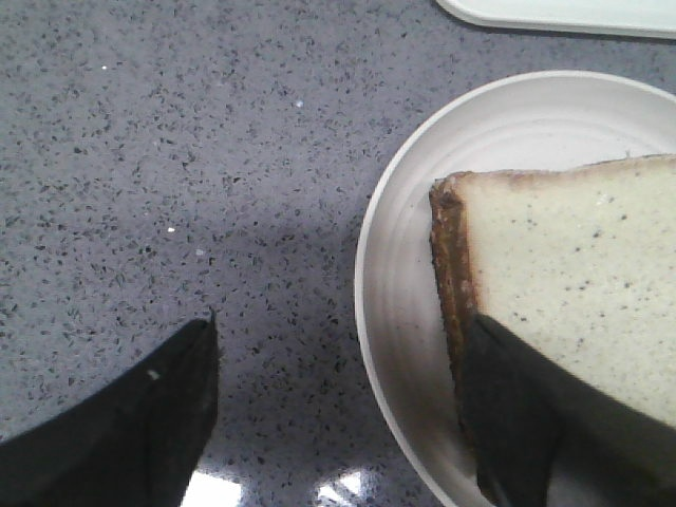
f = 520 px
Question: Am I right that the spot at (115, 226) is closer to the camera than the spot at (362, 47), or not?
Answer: Yes.

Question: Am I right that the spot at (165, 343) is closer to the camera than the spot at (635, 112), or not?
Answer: Yes.

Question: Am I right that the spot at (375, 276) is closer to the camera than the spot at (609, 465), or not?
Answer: No.

